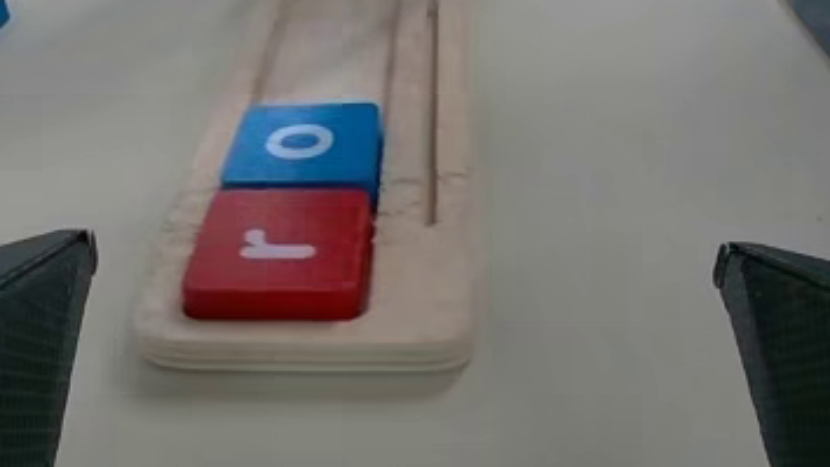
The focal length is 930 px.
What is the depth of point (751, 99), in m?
0.211
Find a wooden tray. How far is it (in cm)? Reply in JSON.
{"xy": [345, 31], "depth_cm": 24.7}
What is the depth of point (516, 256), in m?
0.173
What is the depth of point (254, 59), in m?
0.236
